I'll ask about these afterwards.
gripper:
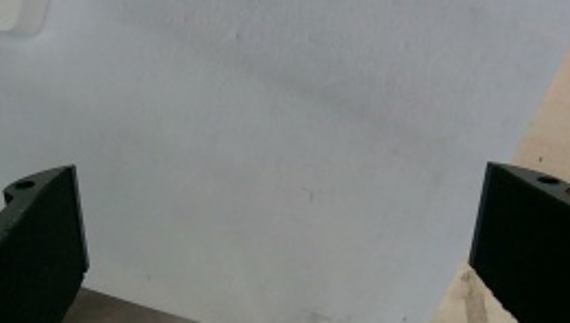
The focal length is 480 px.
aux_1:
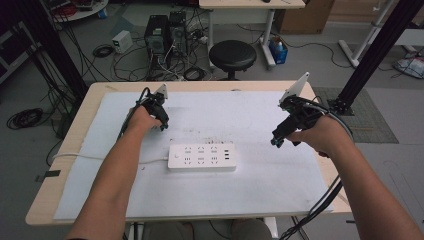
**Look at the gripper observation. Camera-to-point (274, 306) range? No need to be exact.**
11 in.

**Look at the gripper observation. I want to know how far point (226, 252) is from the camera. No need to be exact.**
11 in.

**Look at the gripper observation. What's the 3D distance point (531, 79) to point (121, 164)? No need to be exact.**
9 in.

